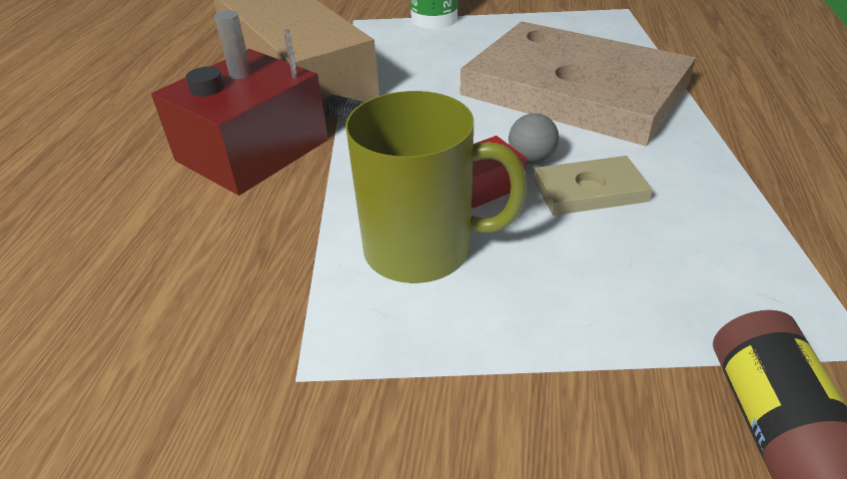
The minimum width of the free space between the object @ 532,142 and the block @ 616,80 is 46mm.
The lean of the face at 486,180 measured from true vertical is 0 degrees.
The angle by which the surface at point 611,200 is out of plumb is 1 degree.
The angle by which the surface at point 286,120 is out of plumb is 0 degrees.
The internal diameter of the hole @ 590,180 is 23mm.
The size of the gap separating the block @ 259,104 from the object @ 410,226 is 111mm.
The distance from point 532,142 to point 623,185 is 75mm.
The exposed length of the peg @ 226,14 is 48mm.
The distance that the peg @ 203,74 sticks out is 12mm.
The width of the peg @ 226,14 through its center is 18mm.
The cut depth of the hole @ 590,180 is 8mm.
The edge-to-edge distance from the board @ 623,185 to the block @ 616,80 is 39mm.
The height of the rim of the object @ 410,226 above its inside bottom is 95mm.
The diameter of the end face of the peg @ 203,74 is 26mm.
